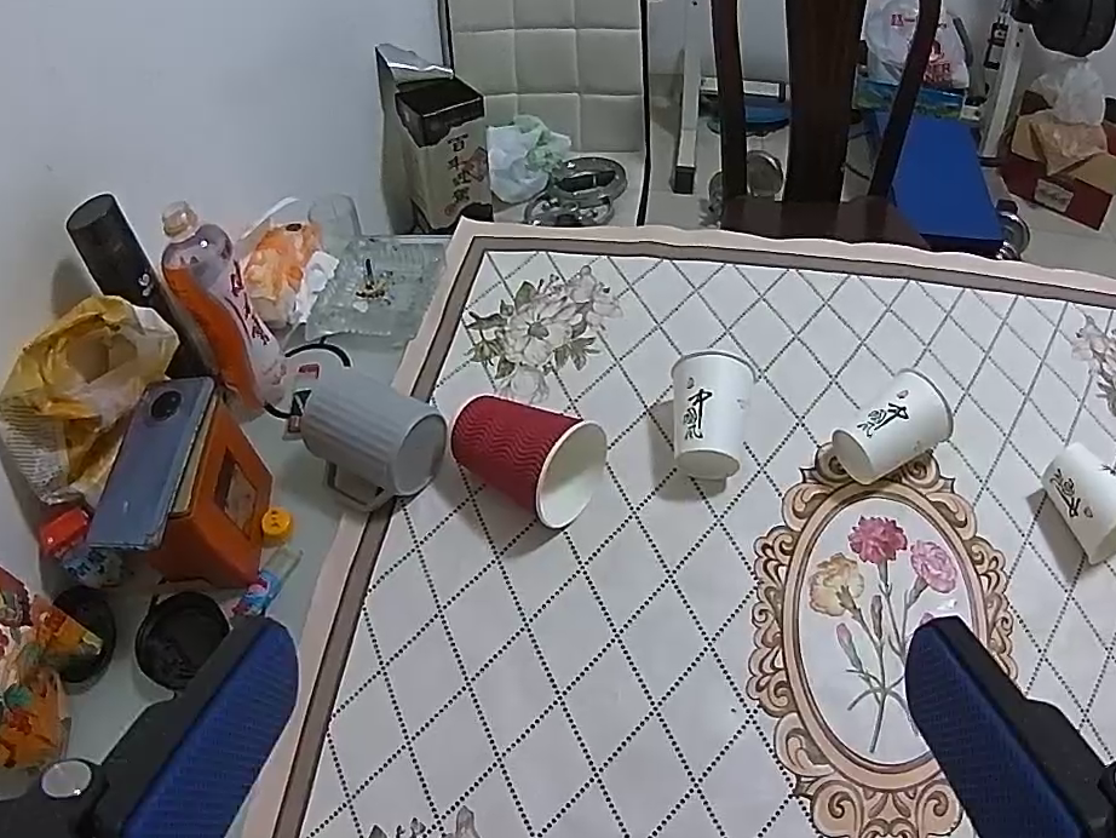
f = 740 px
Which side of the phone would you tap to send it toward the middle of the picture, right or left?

left

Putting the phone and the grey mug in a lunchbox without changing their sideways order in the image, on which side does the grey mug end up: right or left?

right

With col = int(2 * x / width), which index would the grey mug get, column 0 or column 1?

column 0

